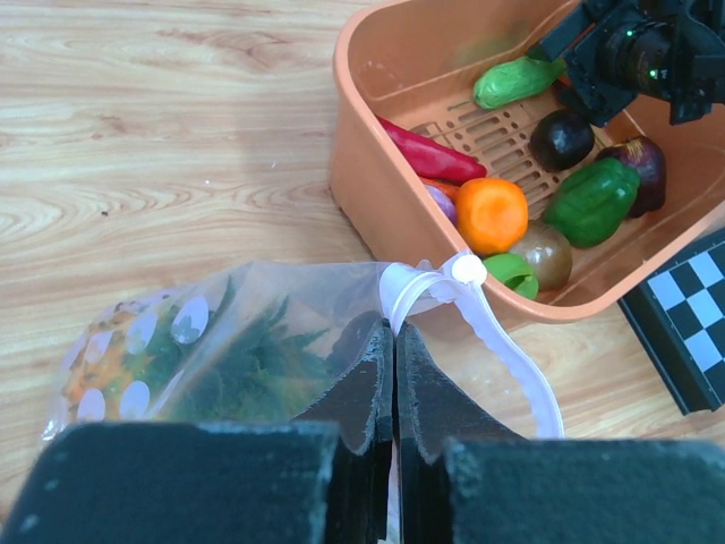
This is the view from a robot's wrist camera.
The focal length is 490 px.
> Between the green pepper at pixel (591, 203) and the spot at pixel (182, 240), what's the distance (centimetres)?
Around 37.8cm.
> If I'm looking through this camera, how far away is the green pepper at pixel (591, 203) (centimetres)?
Around 45.4cm.
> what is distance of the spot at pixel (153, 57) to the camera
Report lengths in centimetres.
Around 50.0cm.
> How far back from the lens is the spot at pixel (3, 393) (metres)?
Around 0.369m.
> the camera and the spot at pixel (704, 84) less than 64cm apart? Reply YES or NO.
YES.
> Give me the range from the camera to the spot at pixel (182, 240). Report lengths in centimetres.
Around 43.9cm.
